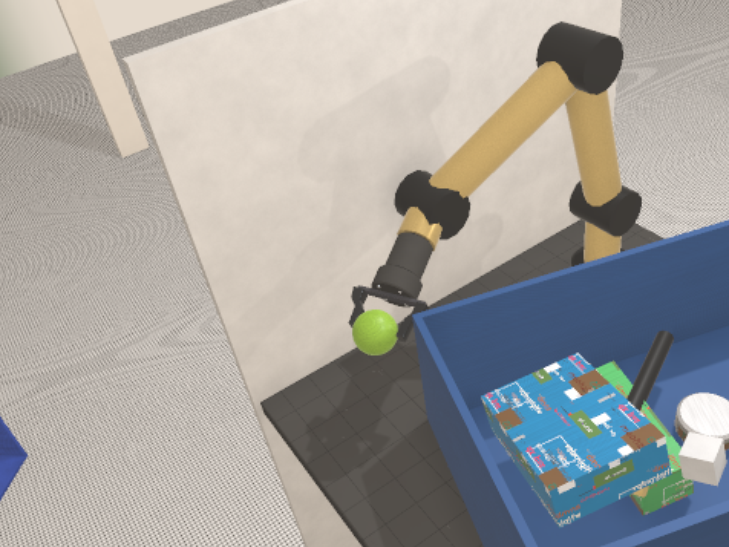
How far apart, point to point, are the can located at [708, 417] and the block located at [702, 458]?
0.17 m
How far away does the block located at [702, 458] sit from the point where this was shot?
0.85 m
Depth estimate for the spot at [57, 310], please.
2.50 m
Estimate the distance between the camera and the spot at [403, 458].
1.08 m
